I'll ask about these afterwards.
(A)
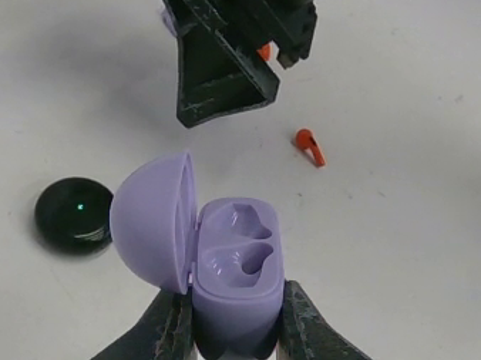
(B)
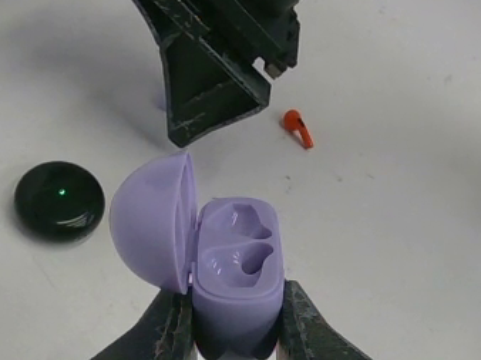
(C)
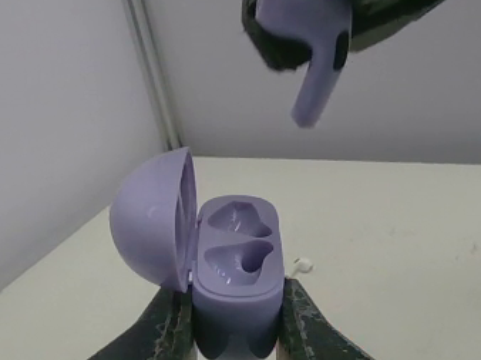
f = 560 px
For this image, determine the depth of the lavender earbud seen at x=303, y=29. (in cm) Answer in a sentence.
The depth of the lavender earbud seen at x=303, y=29 is 10.2 cm.
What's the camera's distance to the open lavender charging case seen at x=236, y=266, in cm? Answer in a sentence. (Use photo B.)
From where the picture was taken, the open lavender charging case seen at x=236, y=266 is about 12.5 cm away.
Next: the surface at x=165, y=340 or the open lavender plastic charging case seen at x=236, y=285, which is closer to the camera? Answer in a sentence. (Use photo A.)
Of the surface at x=165, y=340 and the open lavender plastic charging case seen at x=236, y=285, the camera is closer to the surface at x=165, y=340.
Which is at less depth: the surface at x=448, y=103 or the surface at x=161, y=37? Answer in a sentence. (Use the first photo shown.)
Measured from the camera, the closer of the surface at x=448, y=103 and the surface at x=161, y=37 is the surface at x=161, y=37.
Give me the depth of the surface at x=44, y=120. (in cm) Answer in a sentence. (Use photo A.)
From where the picture was taken, the surface at x=44, y=120 is about 37.0 cm away.
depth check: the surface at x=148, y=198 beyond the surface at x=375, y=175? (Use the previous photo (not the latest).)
no
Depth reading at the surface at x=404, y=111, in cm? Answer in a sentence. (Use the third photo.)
Relative to the camera, the surface at x=404, y=111 sits at a depth of 81.1 cm.
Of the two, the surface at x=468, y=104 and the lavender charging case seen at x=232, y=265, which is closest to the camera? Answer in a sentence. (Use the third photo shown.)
When the surface at x=468, y=104 and the lavender charging case seen at x=232, y=265 are compared by distance to the camera, the closer is the lavender charging case seen at x=232, y=265.
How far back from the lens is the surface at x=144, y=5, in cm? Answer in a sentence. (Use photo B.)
The range from the camera to the surface at x=144, y=5 is 28.6 cm.
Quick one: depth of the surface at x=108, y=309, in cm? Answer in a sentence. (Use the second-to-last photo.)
Judging by eye, the surface at x=108, y=309 is 30.0 cm from the camera.
